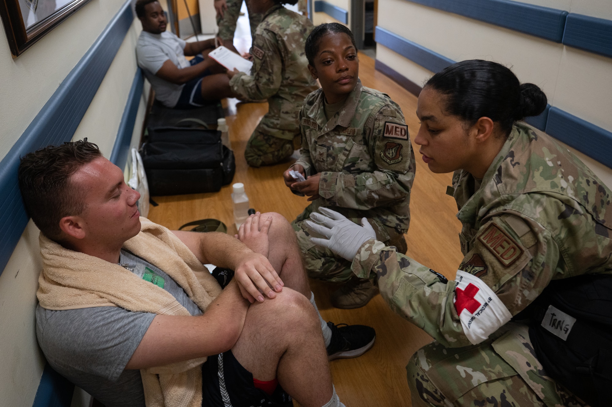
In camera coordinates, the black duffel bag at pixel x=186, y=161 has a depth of 286 centimetres.
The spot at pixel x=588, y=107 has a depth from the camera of 251 centimetres.
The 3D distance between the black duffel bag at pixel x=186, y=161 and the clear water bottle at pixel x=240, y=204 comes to 39 centimetres.
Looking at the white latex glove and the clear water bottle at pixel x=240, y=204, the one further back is the clear water bottle.
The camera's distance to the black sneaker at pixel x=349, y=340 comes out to 190 centimetres.
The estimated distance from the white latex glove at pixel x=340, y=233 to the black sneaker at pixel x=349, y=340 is 39 centimetres.
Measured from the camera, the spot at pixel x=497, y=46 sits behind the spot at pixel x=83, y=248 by 167 centimetres.
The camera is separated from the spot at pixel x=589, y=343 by 135 centimetres.
